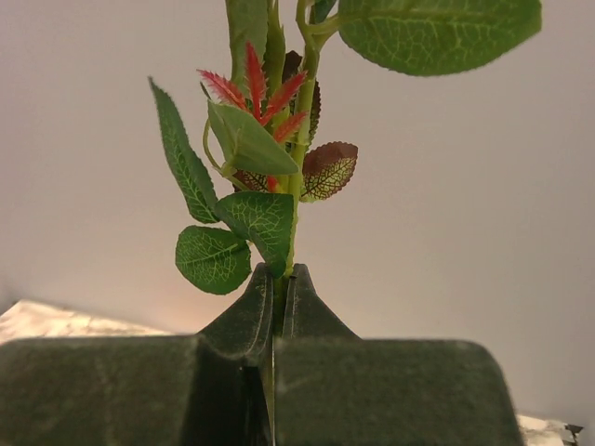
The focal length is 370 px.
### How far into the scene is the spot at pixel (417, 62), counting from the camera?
roughly 9.8 cm

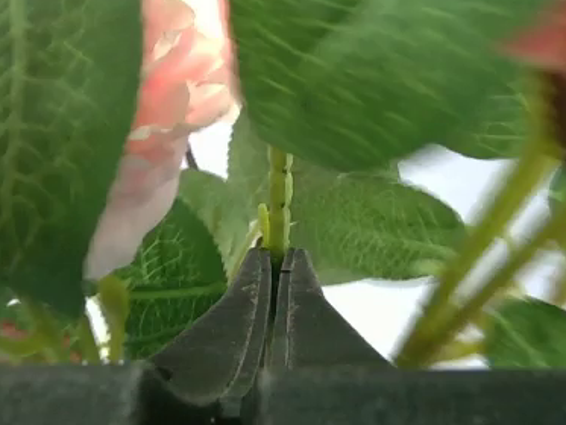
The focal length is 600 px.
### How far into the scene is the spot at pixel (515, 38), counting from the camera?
roughly 8.8 cm

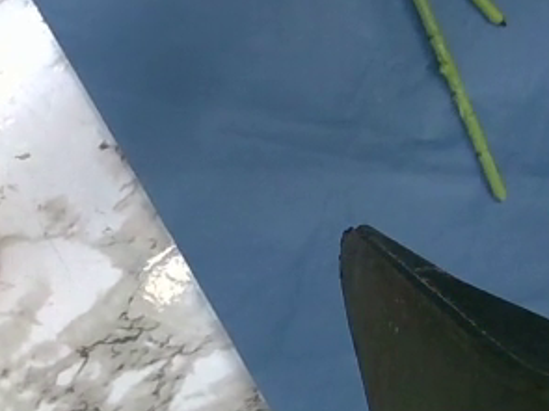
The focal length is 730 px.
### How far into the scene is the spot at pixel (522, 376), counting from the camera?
roughly 8.2 cm

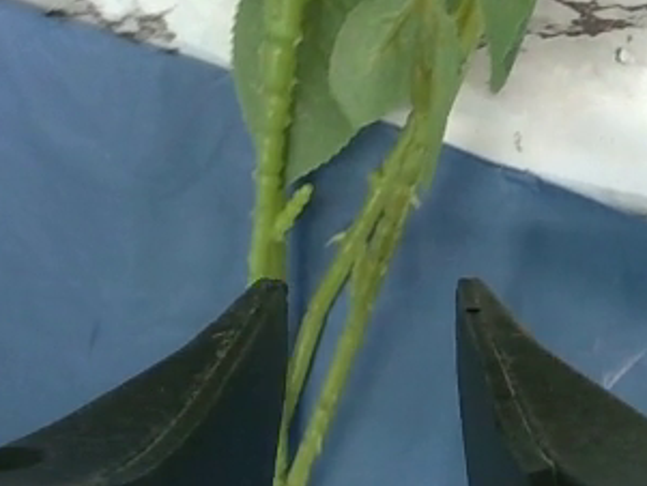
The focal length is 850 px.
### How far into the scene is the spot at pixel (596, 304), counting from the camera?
roughly 19.2 cm

